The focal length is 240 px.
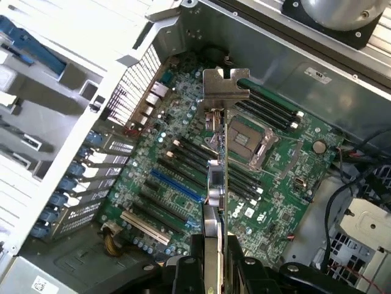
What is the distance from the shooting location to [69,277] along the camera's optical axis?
0.831ft

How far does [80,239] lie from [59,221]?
0.201 ft

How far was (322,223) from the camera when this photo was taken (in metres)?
0.38

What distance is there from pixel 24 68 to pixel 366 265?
60.2 cm

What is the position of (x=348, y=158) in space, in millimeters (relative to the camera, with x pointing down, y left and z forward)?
(14, -241, 373)

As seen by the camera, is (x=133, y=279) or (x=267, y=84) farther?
(x=267, y=84)

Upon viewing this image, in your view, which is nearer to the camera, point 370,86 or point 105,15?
point 370,86

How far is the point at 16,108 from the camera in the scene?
16.63 inches

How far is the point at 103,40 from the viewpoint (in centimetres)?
43.8

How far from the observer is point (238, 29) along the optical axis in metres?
0.27

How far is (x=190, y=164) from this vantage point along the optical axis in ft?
1.27

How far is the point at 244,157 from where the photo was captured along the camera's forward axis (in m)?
0.38

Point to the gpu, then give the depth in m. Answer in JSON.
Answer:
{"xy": [216, 183], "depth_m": 0.136}

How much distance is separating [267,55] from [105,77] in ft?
0.63

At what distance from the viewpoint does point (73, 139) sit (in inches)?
9.66

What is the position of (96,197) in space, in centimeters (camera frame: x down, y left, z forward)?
(6.9, 14.4, 35.2)

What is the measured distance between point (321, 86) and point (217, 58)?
160 mm

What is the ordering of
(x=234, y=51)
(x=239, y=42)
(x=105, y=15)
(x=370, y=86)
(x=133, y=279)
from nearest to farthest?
(x=133, y=279) → (x=370, y=86) → (x=239, y=42) → (x=234, y=51) → (x=105, y=15)
